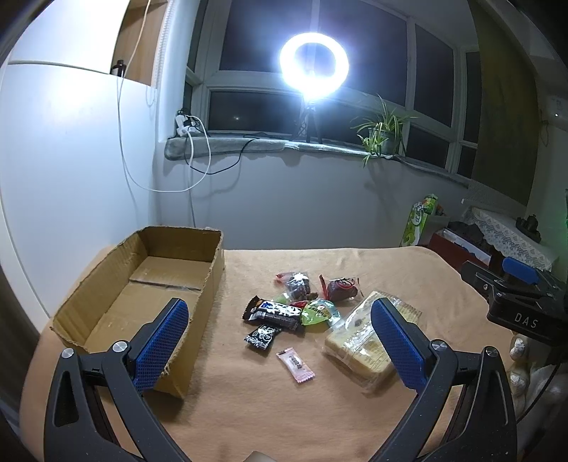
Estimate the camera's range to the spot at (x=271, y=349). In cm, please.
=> 23.2 centimetres
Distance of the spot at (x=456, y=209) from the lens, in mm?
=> 955 millimetres
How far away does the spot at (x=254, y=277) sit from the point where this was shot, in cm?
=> 35.2 centimetres
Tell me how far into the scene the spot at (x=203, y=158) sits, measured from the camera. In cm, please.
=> 68.4 centimetres
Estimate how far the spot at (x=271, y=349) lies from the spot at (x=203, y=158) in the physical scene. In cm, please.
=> 65.3 centimetres
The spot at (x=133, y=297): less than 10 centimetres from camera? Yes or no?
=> no
